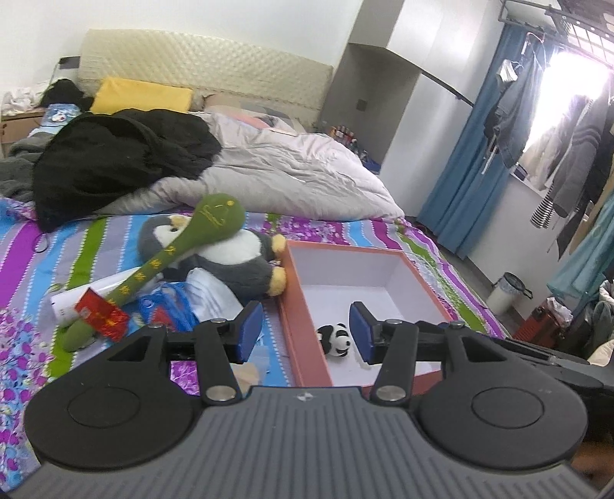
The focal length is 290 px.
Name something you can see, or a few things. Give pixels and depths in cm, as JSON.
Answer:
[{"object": "bed", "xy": [345, 230], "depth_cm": 92.0}, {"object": "box", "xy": [303, 307], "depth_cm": 46.0}]

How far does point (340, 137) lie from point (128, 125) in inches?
70.35

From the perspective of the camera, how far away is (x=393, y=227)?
106.5cm

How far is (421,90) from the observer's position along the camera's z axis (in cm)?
176.3

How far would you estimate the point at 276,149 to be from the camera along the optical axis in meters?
1.18

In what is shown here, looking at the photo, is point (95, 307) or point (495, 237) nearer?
point (95, 307)

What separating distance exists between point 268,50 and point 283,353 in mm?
1925

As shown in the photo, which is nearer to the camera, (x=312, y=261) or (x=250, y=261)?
(x=250, y=261)

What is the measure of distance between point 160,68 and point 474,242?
2796 millimetres

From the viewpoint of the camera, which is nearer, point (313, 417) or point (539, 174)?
point (313, 417)

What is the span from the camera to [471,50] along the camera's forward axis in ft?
5.32

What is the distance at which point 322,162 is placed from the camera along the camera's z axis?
48.05 inches

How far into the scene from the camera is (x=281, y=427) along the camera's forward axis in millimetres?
50

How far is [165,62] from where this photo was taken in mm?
1436

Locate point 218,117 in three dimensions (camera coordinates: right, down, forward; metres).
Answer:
(-0.366, -0.516, 1.082)

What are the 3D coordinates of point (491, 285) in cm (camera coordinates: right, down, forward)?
(159.0, 38.5, 208.0)

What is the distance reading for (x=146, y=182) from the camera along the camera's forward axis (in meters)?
0.65

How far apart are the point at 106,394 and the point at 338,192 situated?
1038mm
